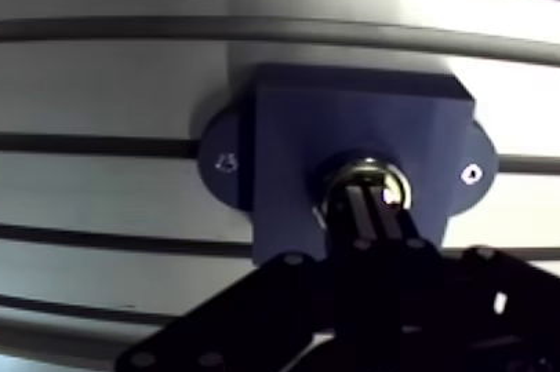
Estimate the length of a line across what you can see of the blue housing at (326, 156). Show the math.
Physical size ≈ 11.3 cm
Opposite edges: (199, 170), (488, 139)
Size in the image = √((488 - 199)² + (170 - 139)²) = 291 px
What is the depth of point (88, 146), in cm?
21.5
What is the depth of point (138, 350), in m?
0.097
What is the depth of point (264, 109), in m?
0.175
